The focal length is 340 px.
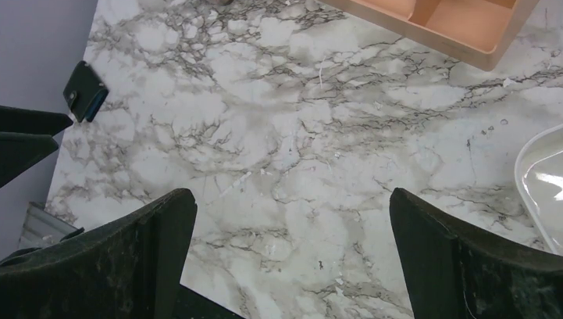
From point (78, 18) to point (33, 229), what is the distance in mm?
426

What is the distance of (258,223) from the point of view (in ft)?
1.372

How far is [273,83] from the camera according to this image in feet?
1.419

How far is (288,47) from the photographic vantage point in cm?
42.8

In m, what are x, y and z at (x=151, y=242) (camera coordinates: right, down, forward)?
(-0.041, 0.026, 0.110)

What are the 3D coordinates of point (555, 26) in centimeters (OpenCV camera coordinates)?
(24.3, -11.8, 28.1)

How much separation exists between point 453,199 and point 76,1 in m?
0.772

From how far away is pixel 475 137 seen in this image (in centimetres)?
30.4

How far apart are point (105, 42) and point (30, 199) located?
1.151 feet

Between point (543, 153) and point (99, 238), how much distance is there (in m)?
0.326

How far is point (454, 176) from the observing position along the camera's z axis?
309mm

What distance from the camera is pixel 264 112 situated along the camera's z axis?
43.5cm

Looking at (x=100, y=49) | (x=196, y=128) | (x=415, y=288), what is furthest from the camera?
(x=100, y=49)

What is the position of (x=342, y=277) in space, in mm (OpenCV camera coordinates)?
(64, 124, 355)

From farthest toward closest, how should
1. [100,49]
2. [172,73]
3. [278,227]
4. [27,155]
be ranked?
[100,49] > [172,73] > [278,227] > [27,155]

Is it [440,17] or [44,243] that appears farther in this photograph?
[44,243]

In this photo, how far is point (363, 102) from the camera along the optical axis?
14.43 inches

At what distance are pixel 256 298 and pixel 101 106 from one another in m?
0.448

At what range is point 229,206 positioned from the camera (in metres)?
0.445

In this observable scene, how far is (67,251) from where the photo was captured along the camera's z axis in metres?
0.085

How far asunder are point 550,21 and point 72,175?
29.14 inches

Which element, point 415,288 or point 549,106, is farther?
point 549,106

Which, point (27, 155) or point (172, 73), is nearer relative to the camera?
point (27, 155)
